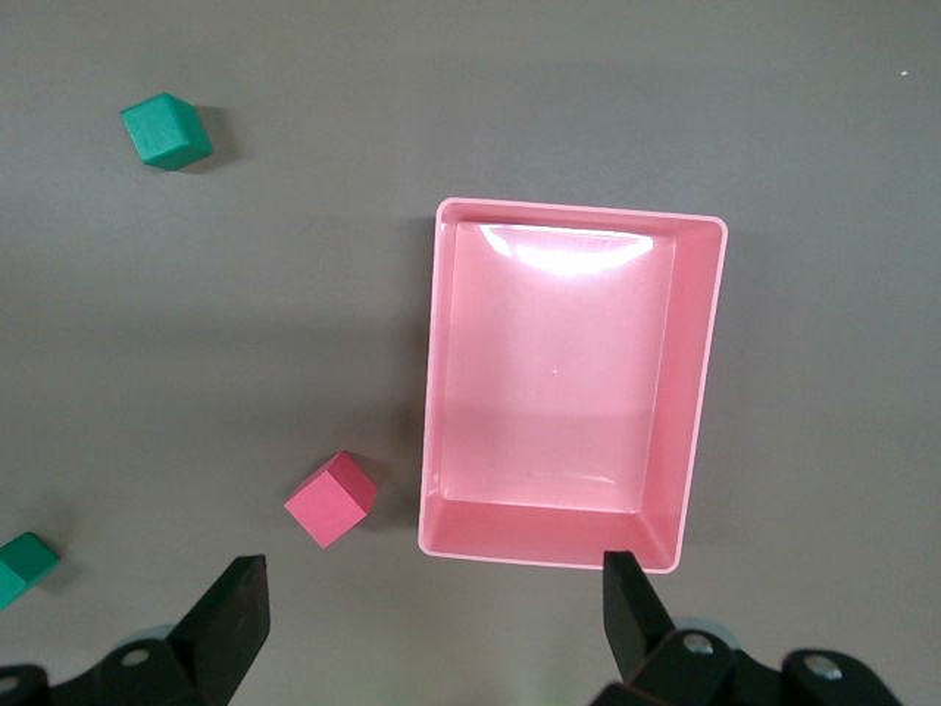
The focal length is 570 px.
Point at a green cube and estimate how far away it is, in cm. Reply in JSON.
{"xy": [165, 128], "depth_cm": 51.4}
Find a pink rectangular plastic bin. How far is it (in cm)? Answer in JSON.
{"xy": [574, 312], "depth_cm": 57.6}
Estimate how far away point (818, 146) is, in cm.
54.0
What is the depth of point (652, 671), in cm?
9.8
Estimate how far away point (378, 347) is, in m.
0.593
